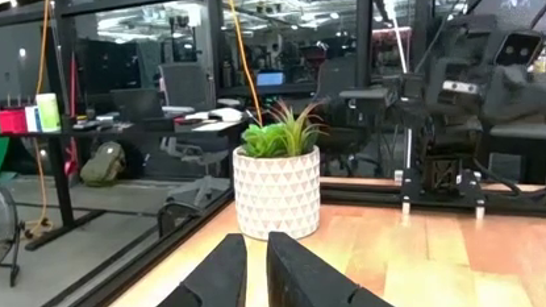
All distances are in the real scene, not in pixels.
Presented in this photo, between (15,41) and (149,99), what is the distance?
1911 millimetres

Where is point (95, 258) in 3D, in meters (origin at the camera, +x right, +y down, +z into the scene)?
(-1.012, 0.599, 2.290)

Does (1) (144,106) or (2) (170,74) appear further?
(2) (170,74)

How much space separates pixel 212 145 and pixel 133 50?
61.10 inches

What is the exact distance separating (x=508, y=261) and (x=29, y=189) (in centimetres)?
371.7

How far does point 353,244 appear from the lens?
2.026 ft

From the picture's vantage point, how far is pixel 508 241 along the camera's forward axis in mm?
620

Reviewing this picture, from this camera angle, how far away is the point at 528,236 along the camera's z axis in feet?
2.083

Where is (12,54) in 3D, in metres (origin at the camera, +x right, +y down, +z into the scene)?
(-2.209, -0.844, 3.395)

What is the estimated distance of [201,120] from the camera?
7.228 ft

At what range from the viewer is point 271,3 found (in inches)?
140.34

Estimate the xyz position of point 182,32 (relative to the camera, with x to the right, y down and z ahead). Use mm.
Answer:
(-756, -995, 3498)

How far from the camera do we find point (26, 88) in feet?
11.227

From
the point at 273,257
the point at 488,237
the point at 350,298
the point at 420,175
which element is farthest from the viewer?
the point at 420,175

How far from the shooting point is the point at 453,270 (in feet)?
1.770

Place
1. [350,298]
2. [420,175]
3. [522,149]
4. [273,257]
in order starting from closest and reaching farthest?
1. [350,298]
2. [273,257]
3. [420,175]
4. [522,149]

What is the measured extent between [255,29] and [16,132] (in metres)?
2.105

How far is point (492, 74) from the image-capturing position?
57.1 centimetres

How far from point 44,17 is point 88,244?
2.019 m

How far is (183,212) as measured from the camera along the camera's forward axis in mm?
698

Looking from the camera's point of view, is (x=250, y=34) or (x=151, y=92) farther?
(x=250, y=34)

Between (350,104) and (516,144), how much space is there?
44.5 centimetres

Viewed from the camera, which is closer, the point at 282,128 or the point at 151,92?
the point at 282,128
